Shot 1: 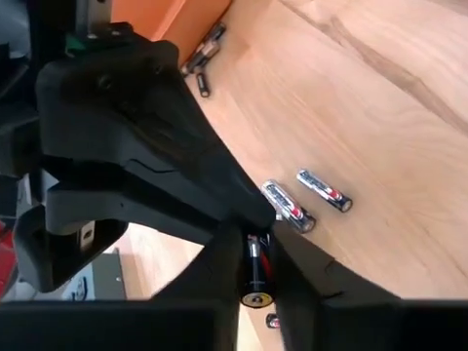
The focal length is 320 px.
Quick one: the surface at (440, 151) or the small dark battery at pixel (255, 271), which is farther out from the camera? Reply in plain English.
The surface at (440, 151), I'd say.
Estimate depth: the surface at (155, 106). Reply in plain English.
It's roughly 12.5 centimeters from the lens.
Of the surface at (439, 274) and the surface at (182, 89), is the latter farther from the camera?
no
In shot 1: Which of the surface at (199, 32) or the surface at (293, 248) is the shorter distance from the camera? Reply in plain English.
The surface at (293, 248) is in front.
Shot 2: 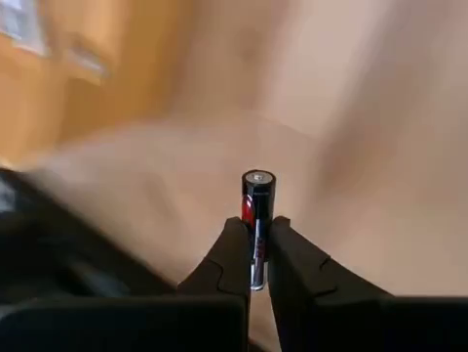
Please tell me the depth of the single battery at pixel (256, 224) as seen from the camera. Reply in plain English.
Maybe 9.8 centimeters.
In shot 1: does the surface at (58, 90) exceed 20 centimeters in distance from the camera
no
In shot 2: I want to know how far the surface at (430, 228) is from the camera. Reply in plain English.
It's roughly 13.3 centimeters from the lens.
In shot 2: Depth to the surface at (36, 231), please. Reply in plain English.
The surface at (36, 231) sits about 22.5 centimeters away.
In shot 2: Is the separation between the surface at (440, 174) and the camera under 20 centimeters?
yes
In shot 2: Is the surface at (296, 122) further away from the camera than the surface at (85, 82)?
no
